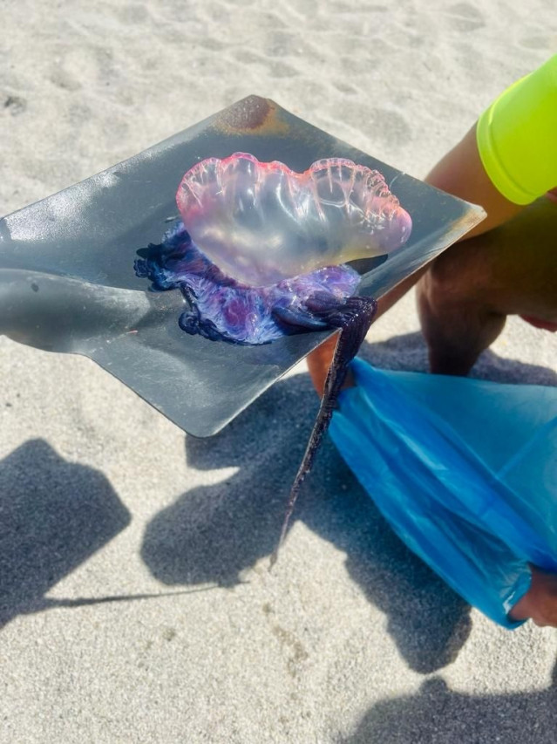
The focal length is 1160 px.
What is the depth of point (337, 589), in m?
0.870
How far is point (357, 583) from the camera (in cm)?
87.7
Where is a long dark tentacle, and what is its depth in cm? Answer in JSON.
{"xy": [335, 380], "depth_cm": 73.6}
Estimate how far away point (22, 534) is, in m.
0.860
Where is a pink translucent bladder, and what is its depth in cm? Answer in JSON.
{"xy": [288, 215], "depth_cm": 79.0}
